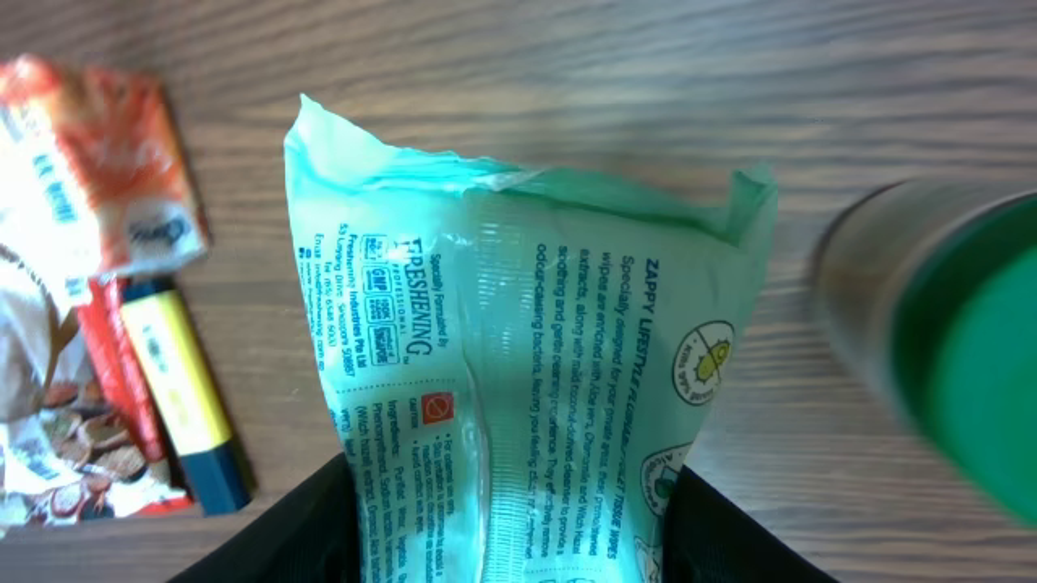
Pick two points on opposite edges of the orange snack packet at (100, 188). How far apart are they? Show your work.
Physical size ≈ 7.7 cm
Edges: (91, 68), (108, 273)
Size in pixels = √((108 − 91)² + (273 − 68)²) = 206 px
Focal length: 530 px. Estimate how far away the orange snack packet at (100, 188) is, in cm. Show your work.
Distance = focal length × physical size ÷ size in pixels = 530 × 7.7 ÷ 206 = 19.8 cm
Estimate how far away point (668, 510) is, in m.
0.080
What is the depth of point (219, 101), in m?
0.215
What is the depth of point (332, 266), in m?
0.072
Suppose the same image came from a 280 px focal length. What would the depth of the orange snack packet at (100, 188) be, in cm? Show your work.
Distance = focal length × physical size ÷ size in pixels = 280 × 7.7 ÷ 206 = 10.5 cm
